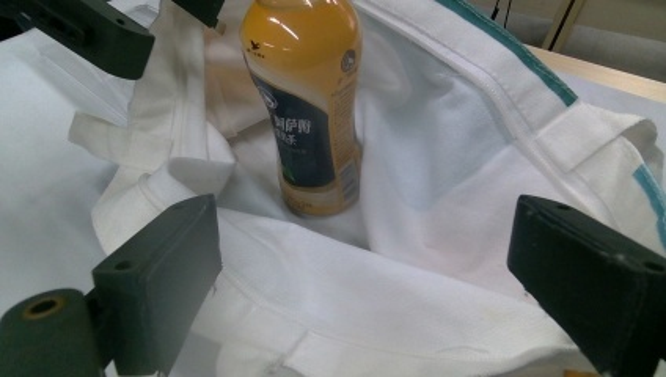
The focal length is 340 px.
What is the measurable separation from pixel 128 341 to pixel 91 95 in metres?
0.387

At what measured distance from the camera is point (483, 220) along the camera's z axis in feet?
0.595

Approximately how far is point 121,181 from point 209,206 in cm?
15.8

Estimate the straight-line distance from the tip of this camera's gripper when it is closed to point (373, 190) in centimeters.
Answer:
9.5

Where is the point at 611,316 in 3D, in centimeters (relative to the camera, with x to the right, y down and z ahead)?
(5.2, 2.4, 6.3)

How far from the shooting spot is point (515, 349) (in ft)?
0.434

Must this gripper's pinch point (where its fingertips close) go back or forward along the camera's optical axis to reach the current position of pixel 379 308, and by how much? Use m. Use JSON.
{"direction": "forward", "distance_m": 0.041}

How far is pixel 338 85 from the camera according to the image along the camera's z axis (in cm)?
16.4

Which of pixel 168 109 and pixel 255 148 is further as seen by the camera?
pixel 255 148

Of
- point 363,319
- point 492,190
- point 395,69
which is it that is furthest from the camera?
point 395,69

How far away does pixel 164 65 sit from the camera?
22.4cm

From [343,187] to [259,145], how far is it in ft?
0.322

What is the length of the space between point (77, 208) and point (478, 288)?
285 millimetres

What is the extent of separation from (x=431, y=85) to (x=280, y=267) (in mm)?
135

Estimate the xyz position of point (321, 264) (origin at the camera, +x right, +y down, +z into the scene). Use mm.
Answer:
(-6, 38, 170)

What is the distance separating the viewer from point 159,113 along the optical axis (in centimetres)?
22.3

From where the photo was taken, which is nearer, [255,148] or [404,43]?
[404,43]

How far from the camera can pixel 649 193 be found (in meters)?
0.142

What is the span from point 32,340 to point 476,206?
0.182m

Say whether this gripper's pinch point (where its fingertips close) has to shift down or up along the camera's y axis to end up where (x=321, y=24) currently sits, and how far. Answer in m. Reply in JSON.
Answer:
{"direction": "up", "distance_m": 0.078}

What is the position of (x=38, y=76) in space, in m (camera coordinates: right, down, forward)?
(-0.337, -0.128, 0.388)

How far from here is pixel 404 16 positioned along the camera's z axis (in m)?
0.201

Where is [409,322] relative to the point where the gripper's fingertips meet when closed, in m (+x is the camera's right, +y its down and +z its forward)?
(0.024, 0.052, 0.035)

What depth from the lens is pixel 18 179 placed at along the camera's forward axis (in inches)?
11.23

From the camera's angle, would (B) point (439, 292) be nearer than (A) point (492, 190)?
Yes

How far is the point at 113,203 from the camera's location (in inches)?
6.19

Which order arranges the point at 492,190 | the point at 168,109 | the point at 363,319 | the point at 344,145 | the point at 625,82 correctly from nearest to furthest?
the point at 363,319 → the point at 492,190 → the point at 344,145 → the point at 168,109 → the point at 625,82
